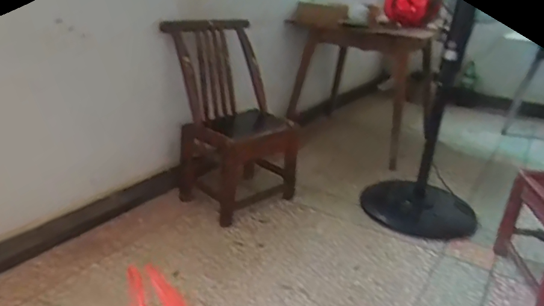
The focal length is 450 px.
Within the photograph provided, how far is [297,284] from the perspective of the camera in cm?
125.6

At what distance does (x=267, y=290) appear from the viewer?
122.8 centimetres

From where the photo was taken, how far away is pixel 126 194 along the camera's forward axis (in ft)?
5.01

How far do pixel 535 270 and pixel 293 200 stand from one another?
2.691ft

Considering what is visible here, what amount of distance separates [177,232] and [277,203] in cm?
38.6

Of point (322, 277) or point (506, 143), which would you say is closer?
point (322, 277)

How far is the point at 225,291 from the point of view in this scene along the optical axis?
1215mm

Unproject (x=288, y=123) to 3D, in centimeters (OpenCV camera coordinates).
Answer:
(5.7, -10.3, 155.0)

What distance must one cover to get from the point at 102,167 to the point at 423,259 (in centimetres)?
105.2

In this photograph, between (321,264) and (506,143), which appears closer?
(321,264)

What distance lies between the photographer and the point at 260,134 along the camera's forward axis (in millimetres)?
1623

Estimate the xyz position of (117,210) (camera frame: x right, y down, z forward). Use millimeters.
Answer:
(-522, 194, 1509)

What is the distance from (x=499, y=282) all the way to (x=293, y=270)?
1.947ft

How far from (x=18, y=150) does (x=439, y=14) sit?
4.807ft

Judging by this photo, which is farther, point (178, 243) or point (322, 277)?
point (178, 243)

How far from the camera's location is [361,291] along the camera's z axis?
1.23 metres

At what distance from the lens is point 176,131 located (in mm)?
1573

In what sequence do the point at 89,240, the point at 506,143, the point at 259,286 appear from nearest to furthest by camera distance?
the point at 259,286 → the point at 89,240 → the point at 506,143

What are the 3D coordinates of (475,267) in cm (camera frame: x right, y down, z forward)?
(60.4, 33.9, 133.3)

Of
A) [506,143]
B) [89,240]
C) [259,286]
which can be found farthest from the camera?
[506,143]

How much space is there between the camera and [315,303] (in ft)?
3.92

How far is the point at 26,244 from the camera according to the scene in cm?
131.8

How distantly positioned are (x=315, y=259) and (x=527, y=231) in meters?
0.65
